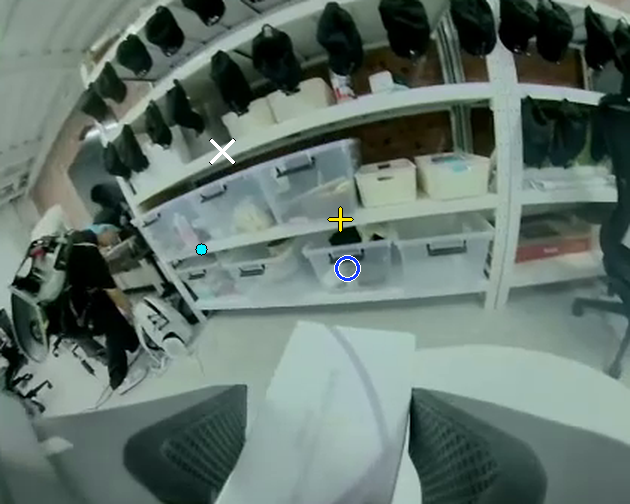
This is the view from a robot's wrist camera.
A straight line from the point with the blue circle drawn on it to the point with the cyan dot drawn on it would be 84.9 cm long.
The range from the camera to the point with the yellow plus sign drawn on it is 96.6 cm.
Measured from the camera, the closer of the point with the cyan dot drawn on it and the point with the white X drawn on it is the point with the white X drawn on it.
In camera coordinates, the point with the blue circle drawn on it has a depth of 108.1 cm.
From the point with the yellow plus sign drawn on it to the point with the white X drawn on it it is 61.7 cm.
